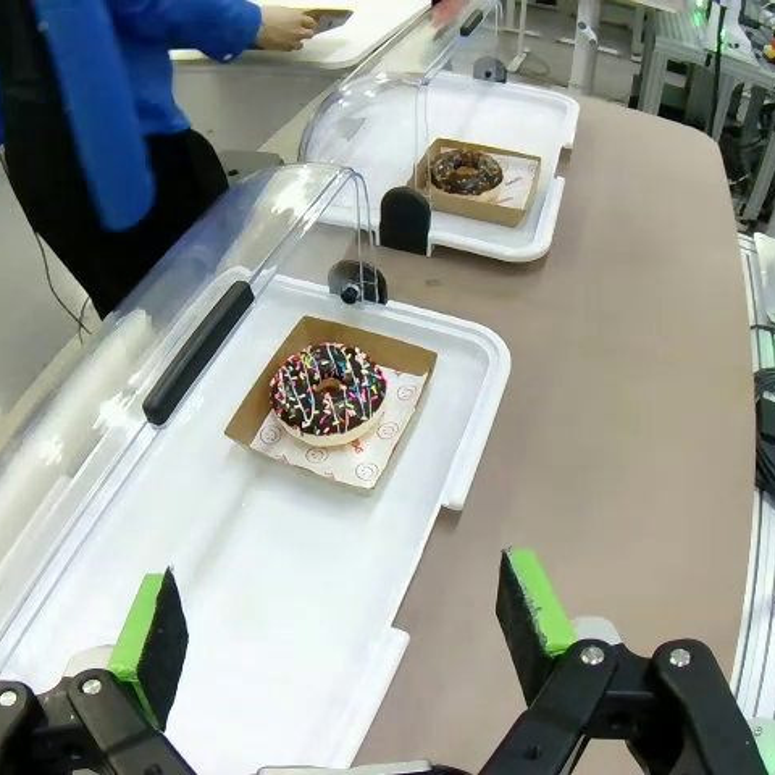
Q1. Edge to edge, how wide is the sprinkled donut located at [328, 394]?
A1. Approx. 8.9 cm.

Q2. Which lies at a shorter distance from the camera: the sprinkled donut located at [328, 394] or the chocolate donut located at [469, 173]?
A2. The sprinkled donut.

